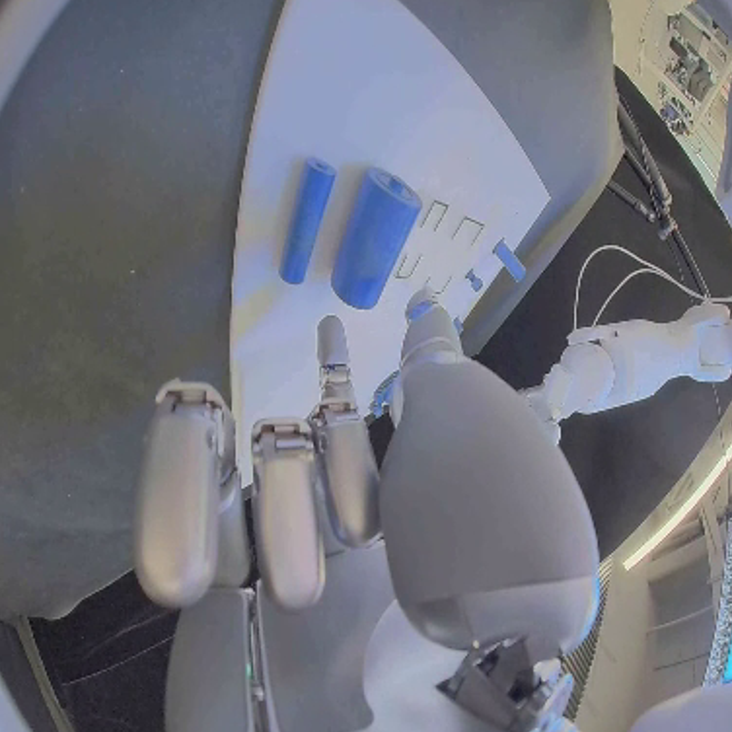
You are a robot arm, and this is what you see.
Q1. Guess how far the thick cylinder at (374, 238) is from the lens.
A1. Estimated at 13.4 cm.

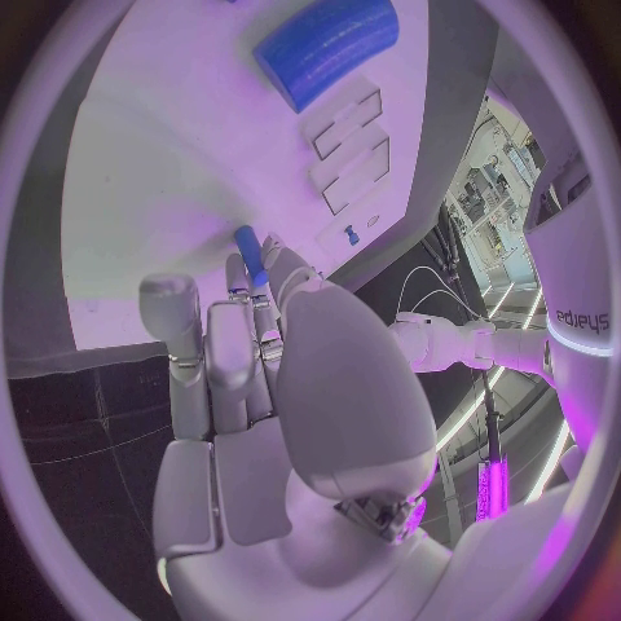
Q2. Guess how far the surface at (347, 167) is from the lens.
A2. Estimated at 11.9 cm.

